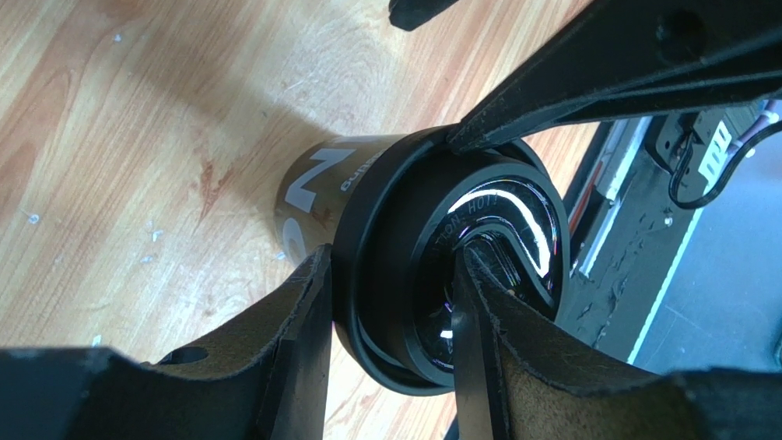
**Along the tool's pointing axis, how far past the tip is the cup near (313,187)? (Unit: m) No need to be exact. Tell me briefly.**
To be level with the cup near (313,187), the gripper must still advance 0.04 m.

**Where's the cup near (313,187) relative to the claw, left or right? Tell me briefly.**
The cup near (313,187) lies to the gripper's left.

